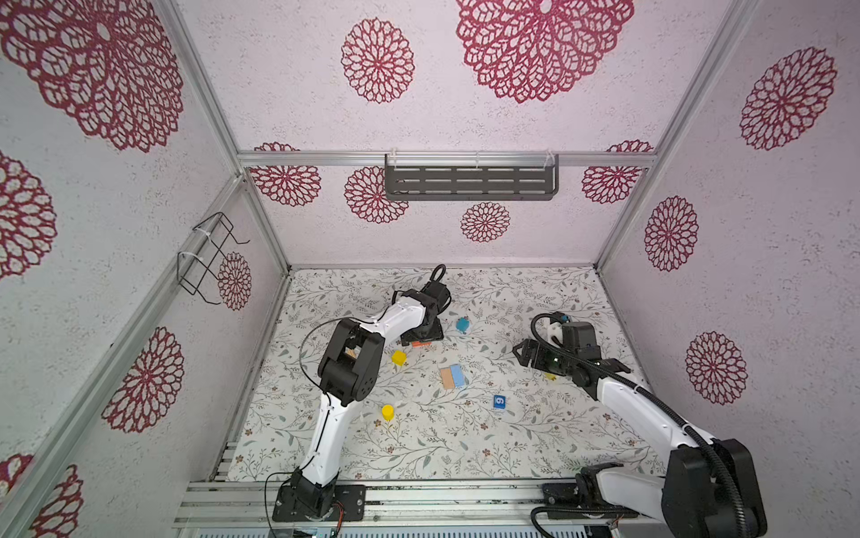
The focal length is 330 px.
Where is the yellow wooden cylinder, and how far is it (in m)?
(387, 412), 0.868 m
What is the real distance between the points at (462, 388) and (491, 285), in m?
0.413
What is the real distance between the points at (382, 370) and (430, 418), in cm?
19.6
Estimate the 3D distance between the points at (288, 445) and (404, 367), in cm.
35.7
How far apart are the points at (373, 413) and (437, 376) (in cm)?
20.5
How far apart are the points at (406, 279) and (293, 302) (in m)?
0.398
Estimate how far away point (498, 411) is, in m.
0.894
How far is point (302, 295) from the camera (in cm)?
116.2
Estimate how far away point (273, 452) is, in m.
0.825
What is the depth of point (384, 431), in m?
0.860
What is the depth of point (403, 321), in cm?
68.4
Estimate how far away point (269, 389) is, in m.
0.932
